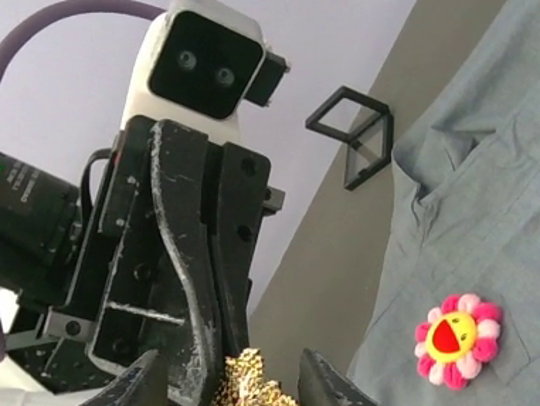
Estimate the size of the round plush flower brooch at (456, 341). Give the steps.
Physical size ≈ 6.8 cm
Endpoints: (452, 388), (461, 296)
Apparent size = sqrt((461 - 452)^2 + (388 - 296)^2) = 92 px
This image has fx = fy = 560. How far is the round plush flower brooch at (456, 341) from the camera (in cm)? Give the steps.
Distance = focal length * physical size / apparent size = 560 * 6.8 / 92 = 41.4 cm
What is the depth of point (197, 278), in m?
0.184
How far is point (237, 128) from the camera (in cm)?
26.2
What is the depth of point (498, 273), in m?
0.402
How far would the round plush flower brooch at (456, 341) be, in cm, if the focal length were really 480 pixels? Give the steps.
Distance = focal length * physical size / apparent size = 480 * 6.8 / 92 = 35.5 cm
